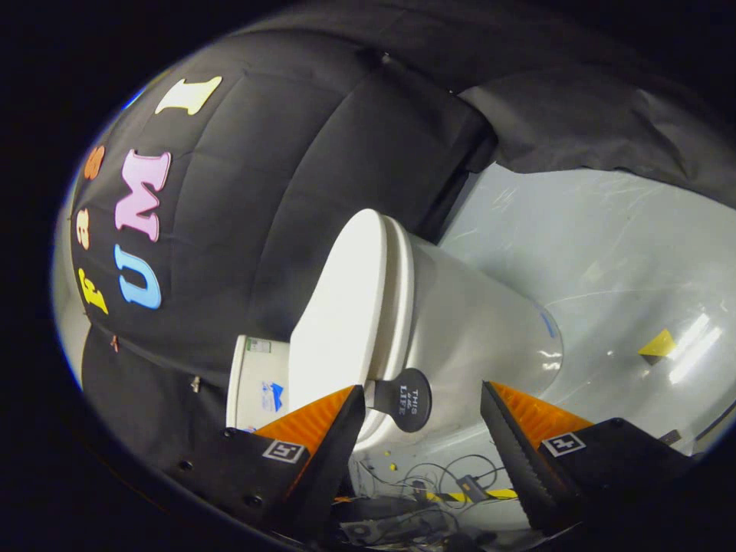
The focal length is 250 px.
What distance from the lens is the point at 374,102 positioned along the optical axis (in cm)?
62.9

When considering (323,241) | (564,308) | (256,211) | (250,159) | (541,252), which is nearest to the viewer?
(564,308)

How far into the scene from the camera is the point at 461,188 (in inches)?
38.52

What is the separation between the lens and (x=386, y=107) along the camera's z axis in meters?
0.650

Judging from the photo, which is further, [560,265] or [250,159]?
[250,159]

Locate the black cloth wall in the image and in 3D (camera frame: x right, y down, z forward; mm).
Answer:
(270, 192), at (-352, -324, 759)

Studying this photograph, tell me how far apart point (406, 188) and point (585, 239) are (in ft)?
2.141

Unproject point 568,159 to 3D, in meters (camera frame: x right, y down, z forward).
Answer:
(0.574, -0.422, 0.475)

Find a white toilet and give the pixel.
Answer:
(462, 322)

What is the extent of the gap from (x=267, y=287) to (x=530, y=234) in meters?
1.000

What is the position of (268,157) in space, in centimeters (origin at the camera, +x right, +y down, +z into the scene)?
(-35.5, -43.9, 67.9)

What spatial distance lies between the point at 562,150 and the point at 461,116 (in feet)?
1.387

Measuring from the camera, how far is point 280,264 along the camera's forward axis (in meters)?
0.947

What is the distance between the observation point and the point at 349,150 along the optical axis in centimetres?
73.1

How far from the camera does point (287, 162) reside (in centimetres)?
70.9

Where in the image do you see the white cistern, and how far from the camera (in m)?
(254, 384), 0.500 m

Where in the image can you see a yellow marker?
(659, 345)

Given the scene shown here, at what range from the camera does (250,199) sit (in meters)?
0.755

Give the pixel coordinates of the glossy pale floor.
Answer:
(614, 253)

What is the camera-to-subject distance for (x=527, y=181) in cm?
65.2

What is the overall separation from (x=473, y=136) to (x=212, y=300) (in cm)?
136.2

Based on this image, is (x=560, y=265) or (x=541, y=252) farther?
(x=541, y=252)
